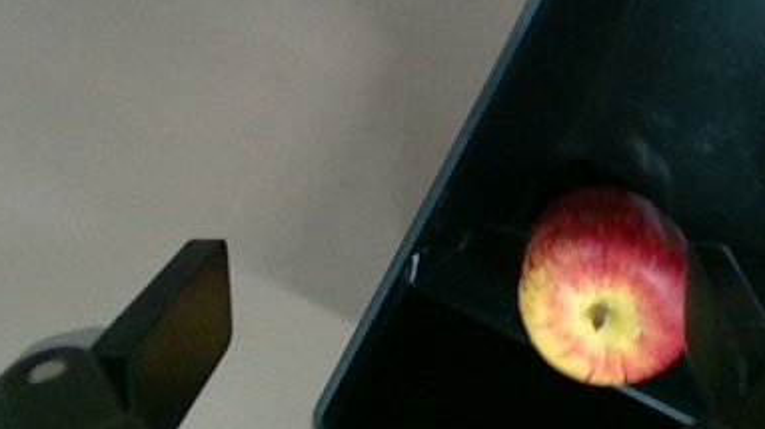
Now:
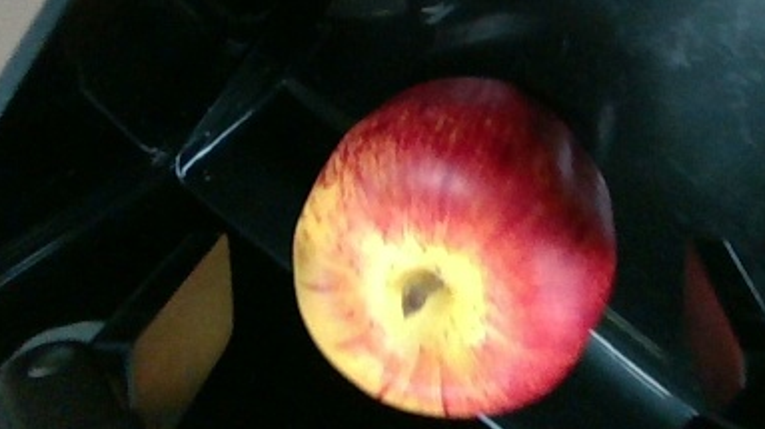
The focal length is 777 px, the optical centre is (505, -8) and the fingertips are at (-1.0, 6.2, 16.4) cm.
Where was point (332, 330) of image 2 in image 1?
[557, 347]
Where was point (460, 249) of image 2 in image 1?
[619, 288]
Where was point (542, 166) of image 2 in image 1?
[650, 233]
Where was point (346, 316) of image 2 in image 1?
[564, 338]
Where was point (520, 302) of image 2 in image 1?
[656, 310]
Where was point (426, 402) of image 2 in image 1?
[615, 376]
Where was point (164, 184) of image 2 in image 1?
[406, 289]
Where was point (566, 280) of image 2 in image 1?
[677, 293]
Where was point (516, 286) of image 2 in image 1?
[652, 302]
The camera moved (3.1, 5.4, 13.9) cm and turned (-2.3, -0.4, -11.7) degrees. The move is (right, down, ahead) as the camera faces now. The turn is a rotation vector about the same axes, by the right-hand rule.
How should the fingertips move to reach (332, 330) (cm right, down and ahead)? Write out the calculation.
Match in image 1: (557, 347)
Lens distortion: small
Corrected for the turn = (557, 347) rotated by (2.3, 0.4, 11.7) degrees = (493, 314)
Shift in x = 493 - 332 = 161 px
Pixels from centre = 493 - 505 = -12 px
Depth = (focal length * move right - pixels from centre * move ahead) / shift = (777 * 3.1 - (-12) * 13.9) / 161 = (2408.7 - (-166.8)) / 161 = 2575.5 / 161 = 16.0 cm
Right of the camera = (x - centre x) * depth / focal length = (332 - 505) * 16.0 / 777 = -3.6 cm
Down from the camera = (y - centre y) * depth / focal length = (330 - (-8)) * 16.0 / 777 = 7.0 cm
Offset = (right, down, depth) - fingertips = (-3.6, 7.0, 16.0) - (-1.0, 6.2, 16.4) = (-2.6, 0.8, -0.4) cm
Between the fingers? maybe
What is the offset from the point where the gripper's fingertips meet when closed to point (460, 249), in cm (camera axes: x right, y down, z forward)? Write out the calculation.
Match in image 1: (619, 288)
Lens distortion: small
Corrected for the turn = (619, 288) rotated by (2.3, 0.4, 11.7) degrees = (564, 270)
Shift in x = 564 - 460 = 104 px
Pixels from centre = 564 - 505 = 59 px
Depth = (focal length * move right - pixels from centre * move ahead) / shift = (777 * 3.1 - 59 * 13.9) / 104 = (2408.7 - 820.1) / 104 = 1588.6 / 104 = 15.3 cm
Right of the camera = (x - centre x) * depth / focal length = (460 - 505) * 15.3 / 777 = -0.9 cm
Down from the camera = (y - centre y) * depth / focal length = (249 - (-8)) * 15.3 / 777 = 5.1 cm
Offset = (right, down, depth) - fingertips = (-0.9, 5.1, 15.3) - (-1.0, 6.2, 16.4) = (0.1, -1.1, -1.1) cm
Between the fingers? maybe
